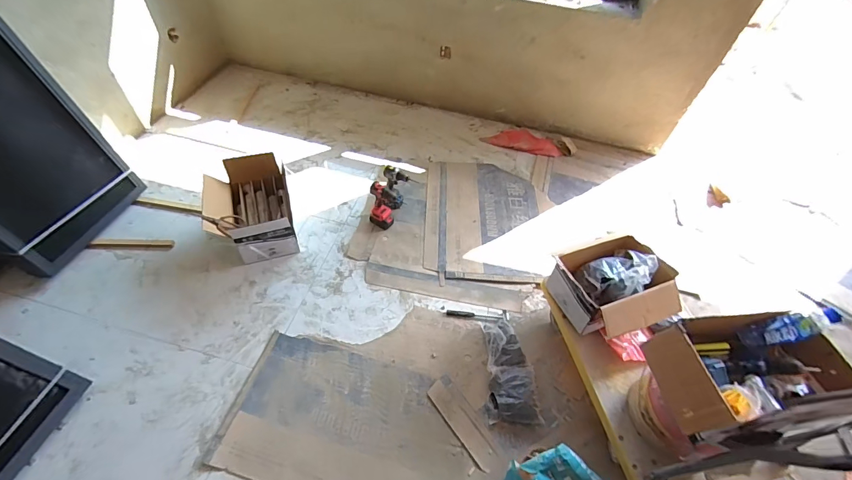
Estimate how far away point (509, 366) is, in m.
1.488
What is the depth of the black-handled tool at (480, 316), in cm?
169.4
